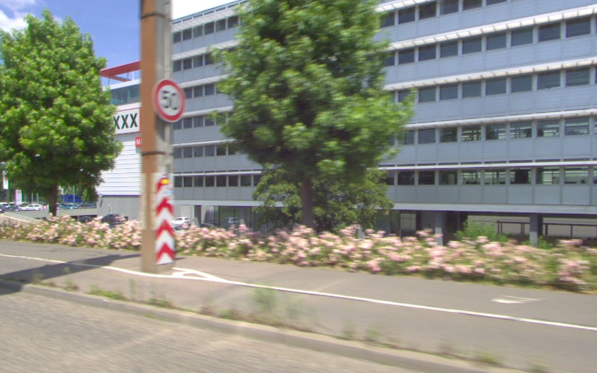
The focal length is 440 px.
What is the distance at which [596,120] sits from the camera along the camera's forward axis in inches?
1214

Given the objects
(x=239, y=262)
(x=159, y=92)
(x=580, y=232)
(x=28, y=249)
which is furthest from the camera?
(x=580, y=232)

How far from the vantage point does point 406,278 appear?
7.41 metres

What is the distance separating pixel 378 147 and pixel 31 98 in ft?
37.6

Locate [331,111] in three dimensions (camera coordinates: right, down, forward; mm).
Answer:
(651, -1418, 8634)

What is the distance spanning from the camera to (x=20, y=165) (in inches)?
562

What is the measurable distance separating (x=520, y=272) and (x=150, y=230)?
20.5 feet

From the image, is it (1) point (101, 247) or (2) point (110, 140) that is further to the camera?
(2) point (110, 140)

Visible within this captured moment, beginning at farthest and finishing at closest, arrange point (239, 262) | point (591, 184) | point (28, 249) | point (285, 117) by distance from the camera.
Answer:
point (591, 184), point (28, 249), point (239, 262), point (285, 117)

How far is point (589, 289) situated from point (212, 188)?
46745 millimetres

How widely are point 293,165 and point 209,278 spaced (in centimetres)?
313

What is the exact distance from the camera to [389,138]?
30.0 feet

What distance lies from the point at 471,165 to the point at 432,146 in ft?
13.3

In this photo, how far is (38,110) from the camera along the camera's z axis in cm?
1433

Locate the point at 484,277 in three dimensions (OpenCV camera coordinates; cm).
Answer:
(294, 139, 690)

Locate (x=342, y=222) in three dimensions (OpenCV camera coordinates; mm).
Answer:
(2833, 2216, 27951)

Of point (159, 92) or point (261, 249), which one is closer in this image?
point (159, 92)

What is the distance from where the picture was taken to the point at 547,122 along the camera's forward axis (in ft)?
107

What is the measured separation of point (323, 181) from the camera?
29.4 feet

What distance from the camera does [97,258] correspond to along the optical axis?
10.2m

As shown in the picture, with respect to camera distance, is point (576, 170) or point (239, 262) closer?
point (239, 262)

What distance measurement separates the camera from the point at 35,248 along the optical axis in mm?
12058

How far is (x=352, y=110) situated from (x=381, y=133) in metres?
0.76
